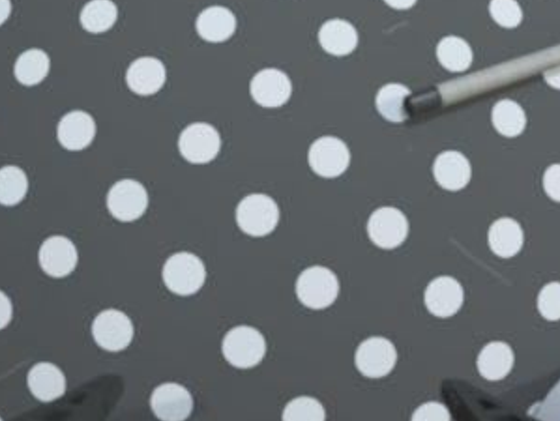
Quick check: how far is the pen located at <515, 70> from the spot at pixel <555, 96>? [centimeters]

2.7 cm

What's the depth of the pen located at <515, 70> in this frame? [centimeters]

22.4 cm

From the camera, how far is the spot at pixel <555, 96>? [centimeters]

23.4 cm

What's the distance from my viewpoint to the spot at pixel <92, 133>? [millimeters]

222 mm

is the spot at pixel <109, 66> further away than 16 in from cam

no

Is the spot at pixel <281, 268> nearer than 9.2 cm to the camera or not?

no

